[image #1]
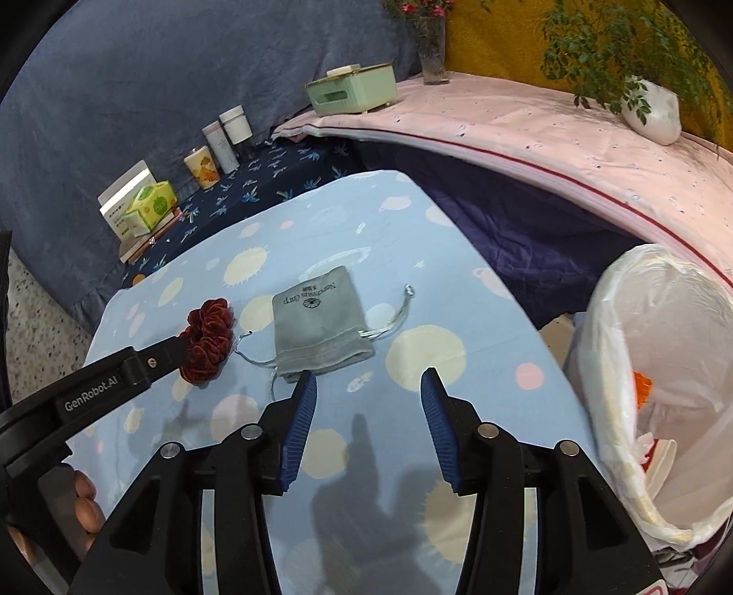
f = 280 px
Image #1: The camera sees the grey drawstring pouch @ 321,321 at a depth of 0.223 m.
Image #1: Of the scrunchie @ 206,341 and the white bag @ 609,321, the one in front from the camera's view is the white bag.
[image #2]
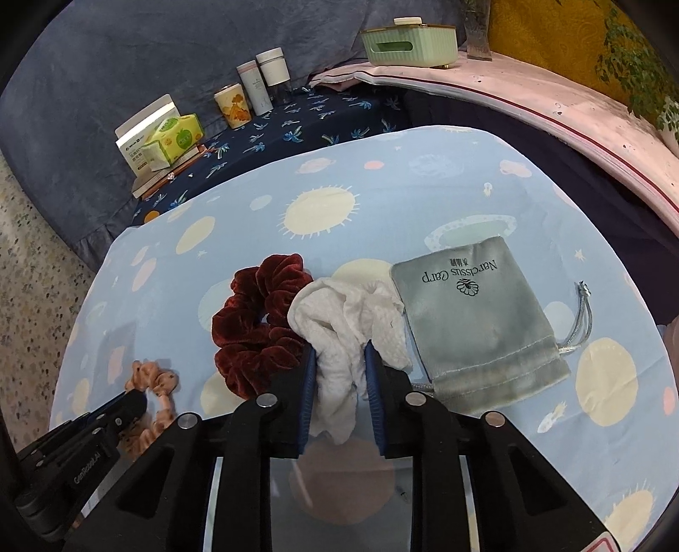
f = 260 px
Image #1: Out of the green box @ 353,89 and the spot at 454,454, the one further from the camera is the green box @ 353,89.
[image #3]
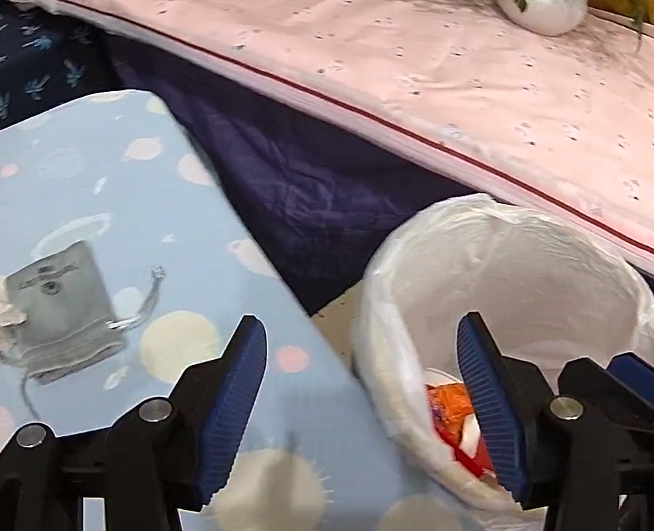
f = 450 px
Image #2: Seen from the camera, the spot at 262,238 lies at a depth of 0.209 m.
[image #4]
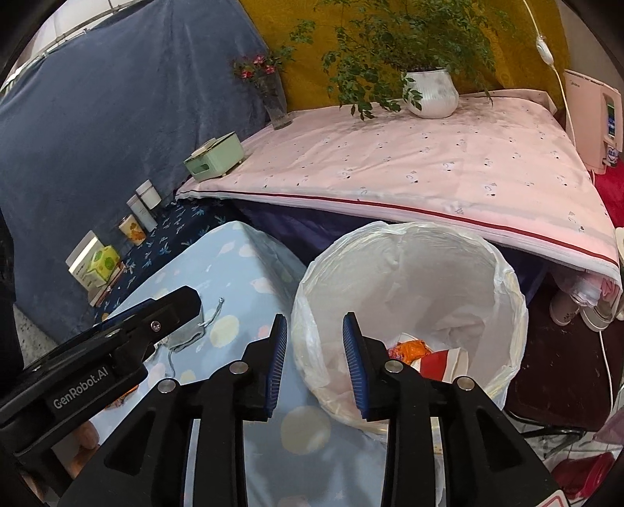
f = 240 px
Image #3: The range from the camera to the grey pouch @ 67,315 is 0.265 m.
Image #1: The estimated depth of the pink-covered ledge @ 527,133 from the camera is 0.301 m.
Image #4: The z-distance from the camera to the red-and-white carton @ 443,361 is 0.277 m.
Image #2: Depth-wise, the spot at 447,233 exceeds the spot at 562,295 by 0.050 m.
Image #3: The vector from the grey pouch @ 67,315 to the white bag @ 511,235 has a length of 0.353 m.
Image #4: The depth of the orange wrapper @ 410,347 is 0.362 m.
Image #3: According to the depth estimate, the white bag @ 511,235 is 0.363 m from the camera.
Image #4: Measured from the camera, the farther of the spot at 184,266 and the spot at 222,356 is the spot at 184,266.
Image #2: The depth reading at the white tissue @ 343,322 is 0.116 m.
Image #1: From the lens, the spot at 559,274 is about 0.500 m away.
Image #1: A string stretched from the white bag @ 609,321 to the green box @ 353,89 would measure 0.622 m.
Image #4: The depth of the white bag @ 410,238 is 0.300 m.
